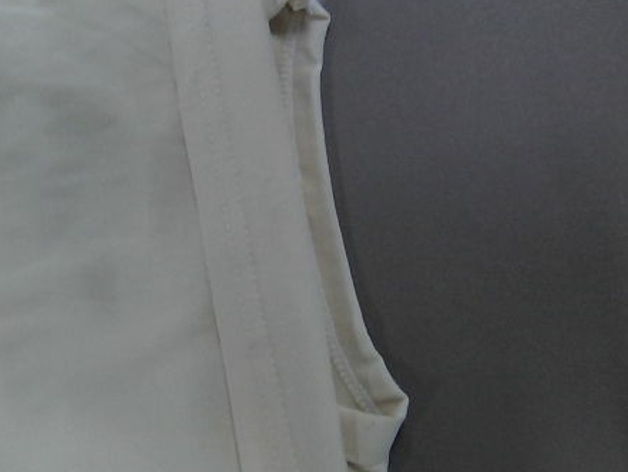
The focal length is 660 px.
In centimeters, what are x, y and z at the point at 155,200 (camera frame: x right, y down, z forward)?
(-6.2, -1.4, 25.6)

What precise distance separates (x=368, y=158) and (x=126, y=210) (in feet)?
0.317

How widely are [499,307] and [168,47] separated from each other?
16.3cm

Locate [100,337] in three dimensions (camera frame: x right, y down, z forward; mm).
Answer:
(-83, 39, 251)

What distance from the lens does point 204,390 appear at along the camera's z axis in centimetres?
24.4

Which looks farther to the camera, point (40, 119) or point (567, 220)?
point (40, 119)

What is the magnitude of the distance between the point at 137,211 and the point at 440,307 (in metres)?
0.122

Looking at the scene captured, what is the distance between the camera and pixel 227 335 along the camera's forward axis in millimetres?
245

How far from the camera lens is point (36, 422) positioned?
249 mm

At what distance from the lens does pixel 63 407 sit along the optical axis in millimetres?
248

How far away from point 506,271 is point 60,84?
0.191m

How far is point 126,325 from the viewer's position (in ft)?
0.822

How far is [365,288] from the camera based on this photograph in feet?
0.809

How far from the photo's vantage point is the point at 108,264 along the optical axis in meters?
0.255

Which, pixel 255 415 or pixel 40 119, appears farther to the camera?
pixel 40 119

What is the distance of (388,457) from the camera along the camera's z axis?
0.235 meters

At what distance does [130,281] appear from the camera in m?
0.253

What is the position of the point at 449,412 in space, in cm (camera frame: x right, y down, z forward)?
(4.8, 6.3, 23.7)

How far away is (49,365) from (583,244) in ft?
0.671

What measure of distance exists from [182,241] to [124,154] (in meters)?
0.044
